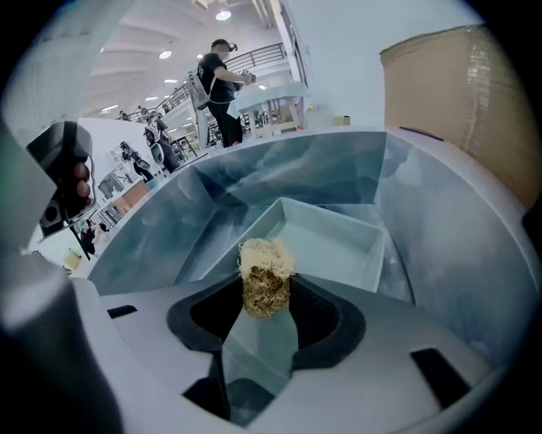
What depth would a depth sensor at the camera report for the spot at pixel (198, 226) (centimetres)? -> 23.7 centimetres.
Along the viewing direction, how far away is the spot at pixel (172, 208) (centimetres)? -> About 18.1 centimetres from the camera.
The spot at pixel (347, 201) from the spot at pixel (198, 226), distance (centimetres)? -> They're about 29.4 centimetres apart.
